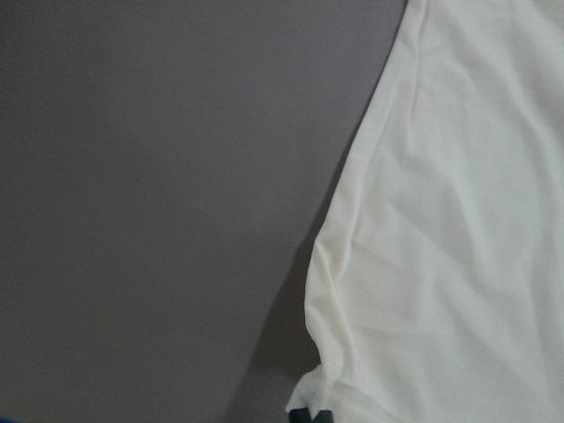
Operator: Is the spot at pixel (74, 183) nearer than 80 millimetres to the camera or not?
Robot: no
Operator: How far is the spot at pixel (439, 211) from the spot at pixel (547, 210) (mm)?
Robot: about 61 millimetres
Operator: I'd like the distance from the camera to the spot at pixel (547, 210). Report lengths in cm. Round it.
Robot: about 21 centimetres
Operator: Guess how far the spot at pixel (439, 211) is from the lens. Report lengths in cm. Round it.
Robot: about 20 centimetres
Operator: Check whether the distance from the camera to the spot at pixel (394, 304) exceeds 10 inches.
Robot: no
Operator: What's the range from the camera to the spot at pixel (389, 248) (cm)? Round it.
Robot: about 19 centimetres
